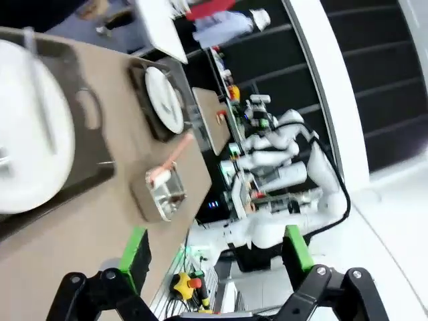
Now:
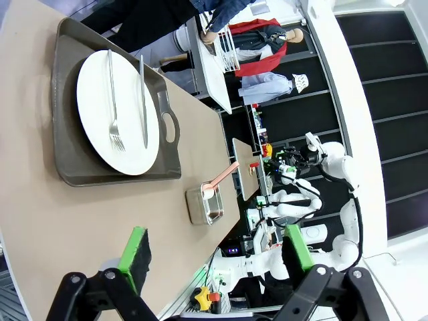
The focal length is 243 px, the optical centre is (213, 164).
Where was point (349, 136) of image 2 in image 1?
[318, 70]
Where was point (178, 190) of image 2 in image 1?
[118, 189]
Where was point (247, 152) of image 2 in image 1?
[212, 100]
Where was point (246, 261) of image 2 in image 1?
[225, 231]
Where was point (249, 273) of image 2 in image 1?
[229, 245]
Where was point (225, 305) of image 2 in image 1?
[211, 279]
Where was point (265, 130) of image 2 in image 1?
[229, 71]
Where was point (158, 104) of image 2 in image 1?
[69, 82]
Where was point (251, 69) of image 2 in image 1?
[204, 10]
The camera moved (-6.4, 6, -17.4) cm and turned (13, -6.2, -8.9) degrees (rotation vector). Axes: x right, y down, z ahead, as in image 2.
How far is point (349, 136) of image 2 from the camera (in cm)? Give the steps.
Same point in image 1: (318, 70)
Lens distortion: too large to triangulate
Estimated depth ≈ 387.9 cm
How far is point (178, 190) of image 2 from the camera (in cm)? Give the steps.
Same point in image 1: (118, 189)
Lens distortion: too large to triangulate
Estimated depth ≈ 66.0 cm
